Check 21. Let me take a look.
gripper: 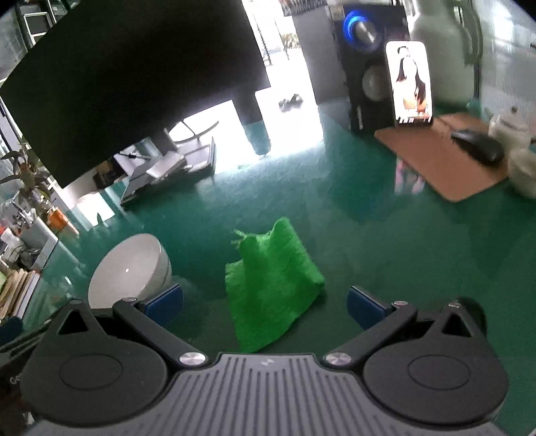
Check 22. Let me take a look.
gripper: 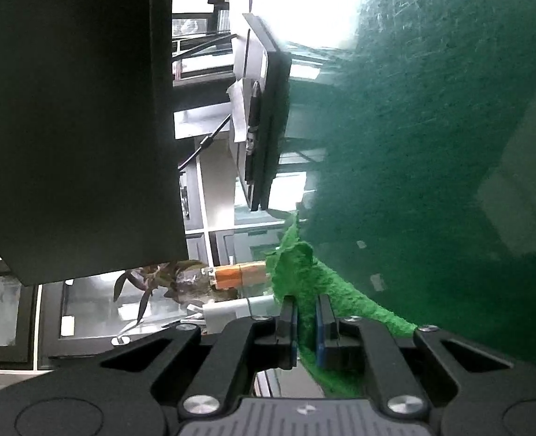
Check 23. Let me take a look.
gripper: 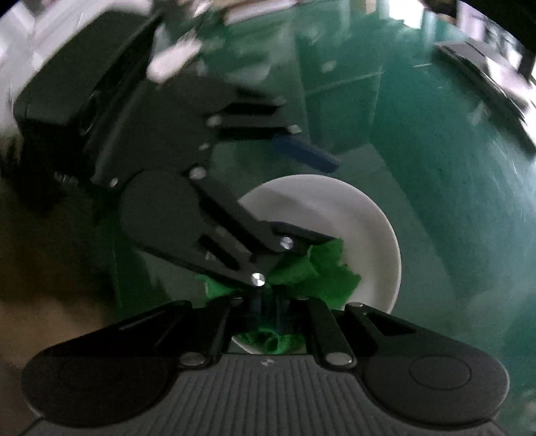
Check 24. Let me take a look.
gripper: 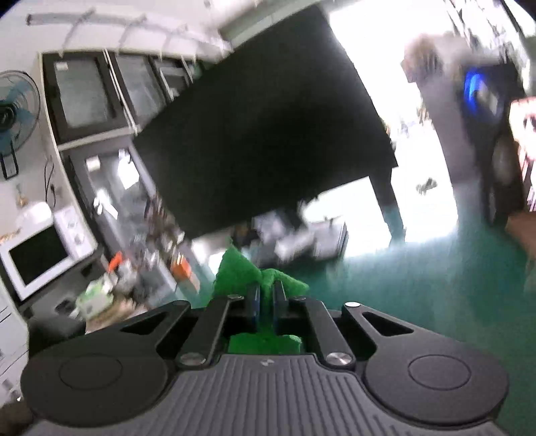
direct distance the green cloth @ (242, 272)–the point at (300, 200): 33.8 cm
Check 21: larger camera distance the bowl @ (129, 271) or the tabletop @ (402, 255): The bowl
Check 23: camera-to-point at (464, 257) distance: 17.6 cm
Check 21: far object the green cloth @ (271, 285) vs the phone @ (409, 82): The phone
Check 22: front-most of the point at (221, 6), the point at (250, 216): The point at (250, 216)
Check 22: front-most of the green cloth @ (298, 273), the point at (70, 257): The green cloth @ (298, 273)
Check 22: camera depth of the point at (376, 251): 17.1 cm
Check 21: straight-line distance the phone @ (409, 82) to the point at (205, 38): 33.0 cm
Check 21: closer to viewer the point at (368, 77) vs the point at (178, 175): The point at (368, 77)
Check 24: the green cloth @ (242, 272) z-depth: 13.6 cm
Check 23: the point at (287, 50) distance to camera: 32.7 cm
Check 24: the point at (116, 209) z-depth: 116.4 cm
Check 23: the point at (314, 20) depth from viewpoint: 35.7 cm
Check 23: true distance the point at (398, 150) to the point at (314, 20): 35.5 cm
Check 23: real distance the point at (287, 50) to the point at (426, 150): 26.7 cm
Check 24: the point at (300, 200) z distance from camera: 45.6 cm
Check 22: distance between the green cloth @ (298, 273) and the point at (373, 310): 3.3 cm
